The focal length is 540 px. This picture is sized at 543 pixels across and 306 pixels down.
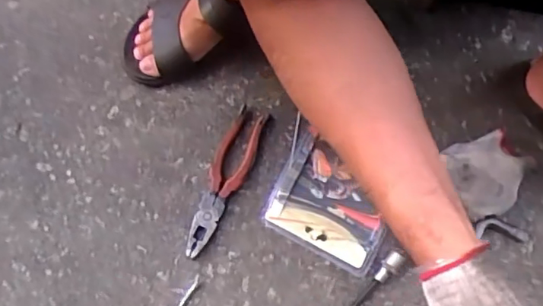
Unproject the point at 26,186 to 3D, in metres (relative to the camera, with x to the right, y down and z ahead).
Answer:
(-0.313, 0.042, 0.684)

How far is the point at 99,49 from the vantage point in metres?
0.736

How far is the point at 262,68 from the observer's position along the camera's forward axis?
72.1 cm

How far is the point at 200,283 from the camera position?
62.8cm

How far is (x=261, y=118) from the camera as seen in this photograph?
2.267 feet

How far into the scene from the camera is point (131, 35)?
0.718 meters

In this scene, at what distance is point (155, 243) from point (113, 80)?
233 millimetres

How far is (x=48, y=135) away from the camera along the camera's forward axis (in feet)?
2.313

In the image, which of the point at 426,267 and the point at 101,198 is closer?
the point at 426,267

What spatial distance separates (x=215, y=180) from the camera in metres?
0.656

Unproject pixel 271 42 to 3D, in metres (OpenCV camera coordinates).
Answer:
(0.000, -0.083, 0.401)

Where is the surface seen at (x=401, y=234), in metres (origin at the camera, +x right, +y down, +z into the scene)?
(0.085, 0.053, 0.349)

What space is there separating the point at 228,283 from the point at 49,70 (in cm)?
38.5

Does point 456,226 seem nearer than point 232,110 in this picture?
Yes

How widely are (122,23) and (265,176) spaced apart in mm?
306

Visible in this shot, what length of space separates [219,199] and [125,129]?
0.162 metres

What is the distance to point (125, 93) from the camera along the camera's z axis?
71.7 cm

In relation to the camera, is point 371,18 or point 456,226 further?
point 371,18

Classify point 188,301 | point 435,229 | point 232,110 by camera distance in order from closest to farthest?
point 435,229 < point 188,301 < point 232,110

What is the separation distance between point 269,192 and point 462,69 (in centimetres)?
30.0

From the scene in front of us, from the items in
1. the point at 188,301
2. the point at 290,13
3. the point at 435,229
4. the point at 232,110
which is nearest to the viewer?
the point at 435,229

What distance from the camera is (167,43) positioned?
69.9 centimetres

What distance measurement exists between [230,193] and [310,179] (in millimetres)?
99
